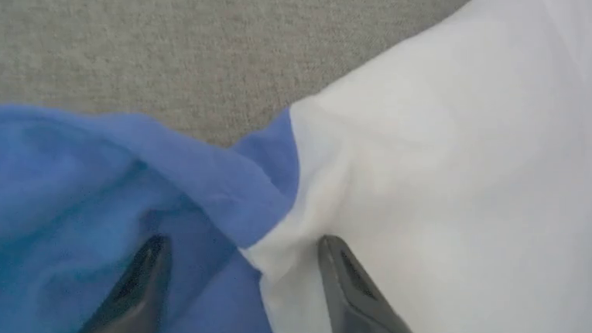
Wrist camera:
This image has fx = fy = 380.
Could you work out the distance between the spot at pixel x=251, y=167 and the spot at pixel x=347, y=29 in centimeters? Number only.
8.6
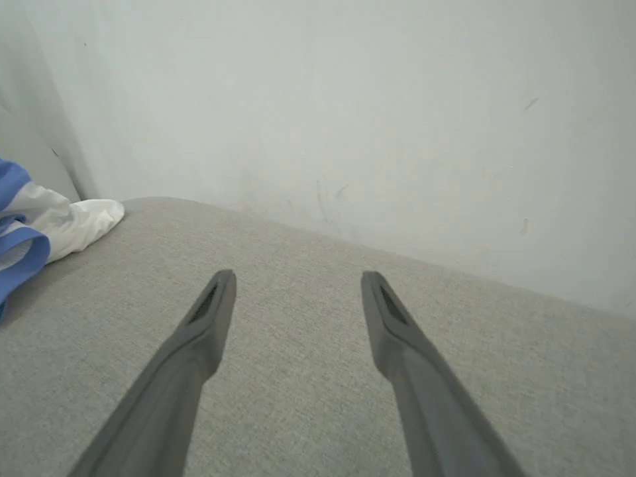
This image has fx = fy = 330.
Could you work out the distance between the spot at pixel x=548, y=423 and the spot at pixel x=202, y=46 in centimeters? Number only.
57.2
